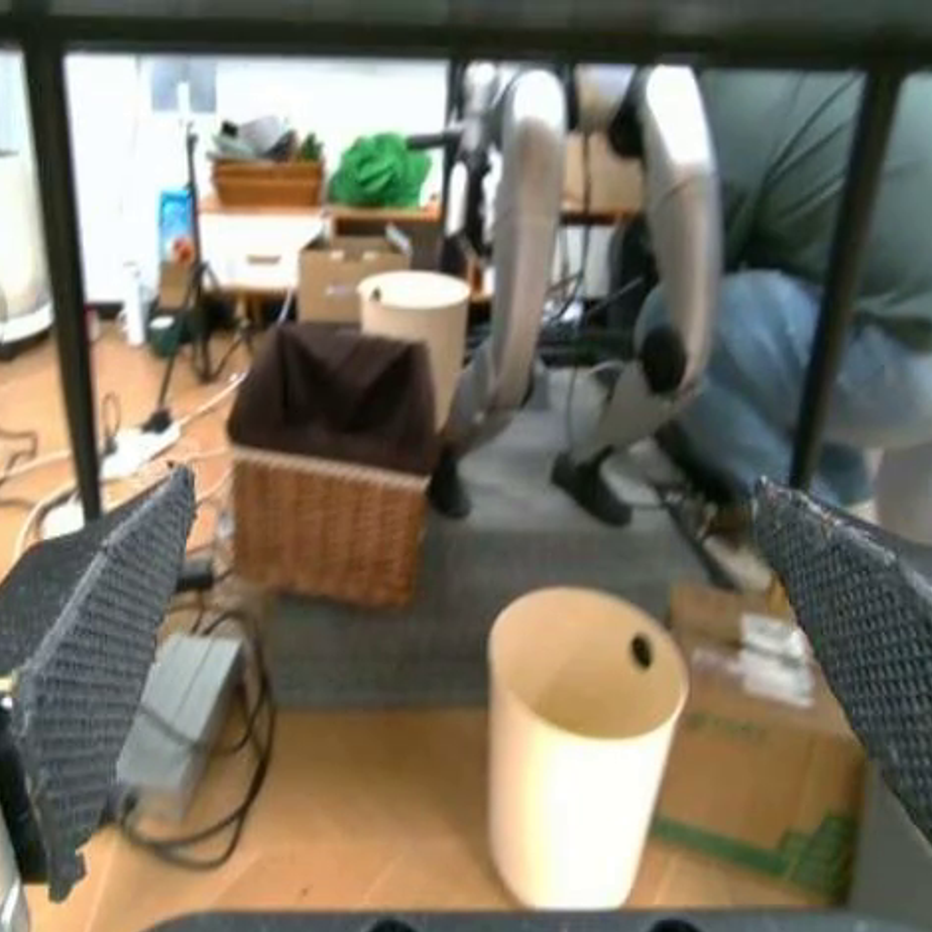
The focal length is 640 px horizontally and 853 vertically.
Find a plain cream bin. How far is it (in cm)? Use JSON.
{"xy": [578, 742], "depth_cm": 66.8}
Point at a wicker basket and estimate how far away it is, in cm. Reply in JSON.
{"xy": [334, 494], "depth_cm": 100.3}
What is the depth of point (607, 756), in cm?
67.1
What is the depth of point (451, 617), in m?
1.062
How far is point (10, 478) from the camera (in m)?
1.621
